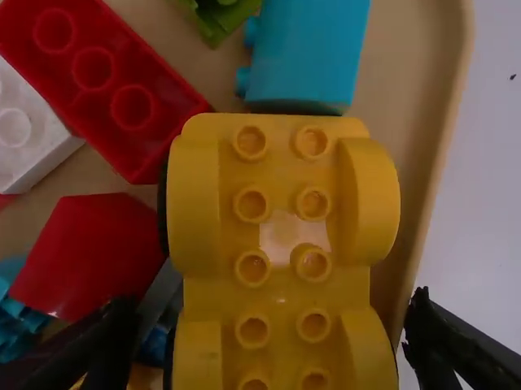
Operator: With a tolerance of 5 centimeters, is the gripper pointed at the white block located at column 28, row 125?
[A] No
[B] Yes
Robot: [A]
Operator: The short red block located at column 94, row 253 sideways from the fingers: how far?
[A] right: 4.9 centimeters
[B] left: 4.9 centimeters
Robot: [B]
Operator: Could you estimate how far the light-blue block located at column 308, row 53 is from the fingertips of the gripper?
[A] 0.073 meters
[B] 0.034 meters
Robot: [A]
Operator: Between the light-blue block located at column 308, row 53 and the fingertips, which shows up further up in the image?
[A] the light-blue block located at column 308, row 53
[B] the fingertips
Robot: [A]
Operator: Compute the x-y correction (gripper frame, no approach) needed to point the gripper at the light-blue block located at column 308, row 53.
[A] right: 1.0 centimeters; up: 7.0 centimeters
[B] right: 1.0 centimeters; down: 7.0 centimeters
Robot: [A]
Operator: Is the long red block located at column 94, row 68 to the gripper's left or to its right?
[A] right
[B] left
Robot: [B]
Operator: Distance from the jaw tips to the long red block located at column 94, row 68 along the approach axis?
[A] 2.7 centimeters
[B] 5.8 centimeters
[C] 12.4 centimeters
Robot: [A]
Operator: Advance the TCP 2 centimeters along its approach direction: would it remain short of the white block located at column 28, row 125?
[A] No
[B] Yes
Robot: [B]
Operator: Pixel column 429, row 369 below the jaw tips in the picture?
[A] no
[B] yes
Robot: [B]
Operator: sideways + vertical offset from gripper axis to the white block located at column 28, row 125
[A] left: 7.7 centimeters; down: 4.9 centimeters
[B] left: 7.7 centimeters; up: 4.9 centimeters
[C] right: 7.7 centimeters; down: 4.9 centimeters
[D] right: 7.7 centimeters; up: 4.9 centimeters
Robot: [B]
